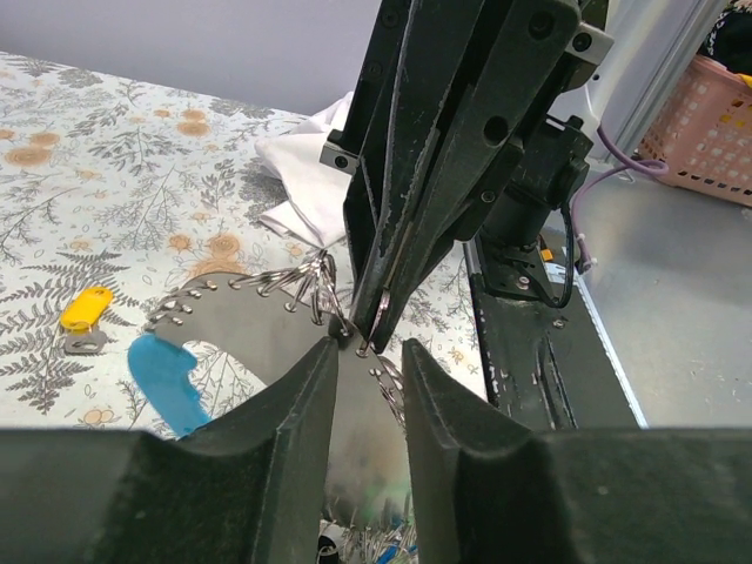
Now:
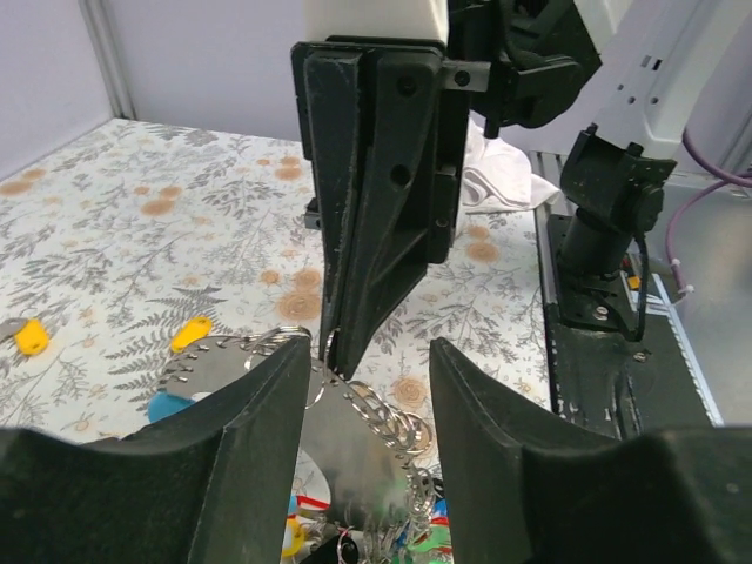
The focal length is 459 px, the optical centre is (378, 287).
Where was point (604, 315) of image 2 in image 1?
[526, 285]
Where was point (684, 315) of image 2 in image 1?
[591, 285]
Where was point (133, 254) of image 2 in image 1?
[1, 211]
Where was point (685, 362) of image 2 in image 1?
[595, 328]
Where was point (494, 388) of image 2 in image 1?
on the gripper
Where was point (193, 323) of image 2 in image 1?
[88, 294]
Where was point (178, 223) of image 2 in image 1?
[57, 177]
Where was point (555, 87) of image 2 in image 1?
moved
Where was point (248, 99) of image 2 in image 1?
[140, 38]
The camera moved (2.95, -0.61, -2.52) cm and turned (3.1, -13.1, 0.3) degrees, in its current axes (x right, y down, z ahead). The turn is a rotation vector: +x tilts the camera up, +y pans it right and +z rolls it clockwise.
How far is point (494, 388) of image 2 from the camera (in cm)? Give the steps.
In image 1: it moves with the camera, so can't triangulate
Estimated depth ≈ 10.0 cm
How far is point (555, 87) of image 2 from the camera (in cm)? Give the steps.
In image 1: it moved, so can't triangulate
Estimated depth ≈ 26.4 cm
